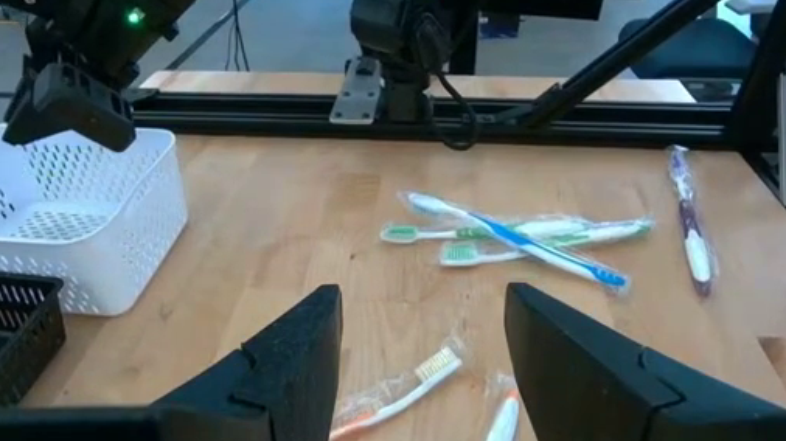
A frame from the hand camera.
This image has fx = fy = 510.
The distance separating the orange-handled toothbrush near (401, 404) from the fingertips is 22.6 cm.
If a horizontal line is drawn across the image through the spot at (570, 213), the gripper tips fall below it.
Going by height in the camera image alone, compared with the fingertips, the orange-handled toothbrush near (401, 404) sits lower.
